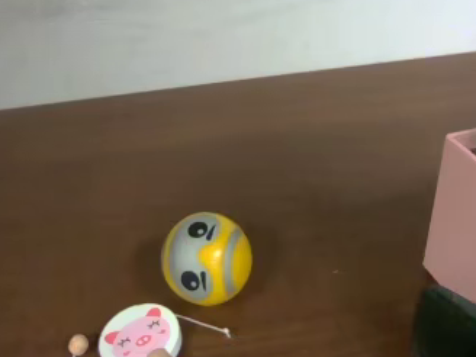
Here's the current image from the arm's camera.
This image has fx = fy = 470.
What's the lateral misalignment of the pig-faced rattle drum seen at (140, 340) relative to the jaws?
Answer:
left by 3.2 cm
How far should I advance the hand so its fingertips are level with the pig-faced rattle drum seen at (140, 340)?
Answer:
13.1 cm
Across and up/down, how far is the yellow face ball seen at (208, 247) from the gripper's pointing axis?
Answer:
right by 0.8 cm and down by 10.5 cm
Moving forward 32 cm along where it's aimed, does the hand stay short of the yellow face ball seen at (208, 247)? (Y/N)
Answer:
N
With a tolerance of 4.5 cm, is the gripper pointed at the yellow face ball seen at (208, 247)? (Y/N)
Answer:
N
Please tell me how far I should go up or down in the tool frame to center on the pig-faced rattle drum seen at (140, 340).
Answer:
down by 15.4 cm
